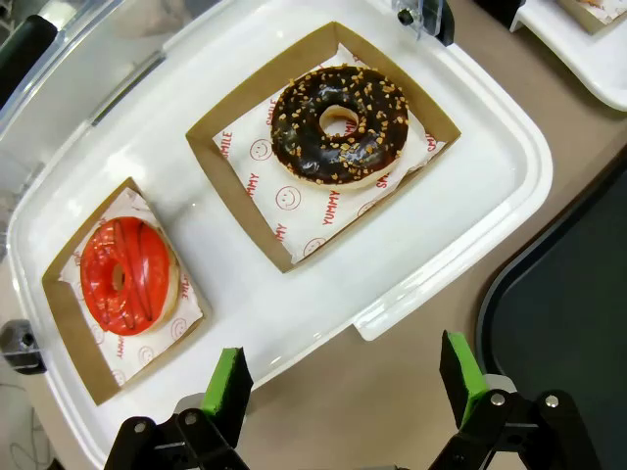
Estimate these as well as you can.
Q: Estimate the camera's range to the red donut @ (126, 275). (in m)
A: 0.23 m
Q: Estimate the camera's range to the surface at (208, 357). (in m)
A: 0.25 m
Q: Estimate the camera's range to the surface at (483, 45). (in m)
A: 0.25 m
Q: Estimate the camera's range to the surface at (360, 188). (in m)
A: 0.24 m
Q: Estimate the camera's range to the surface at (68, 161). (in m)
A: 0.30 m
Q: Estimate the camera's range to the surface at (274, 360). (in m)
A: 0.24 m
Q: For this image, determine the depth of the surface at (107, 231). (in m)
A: 0.24 m
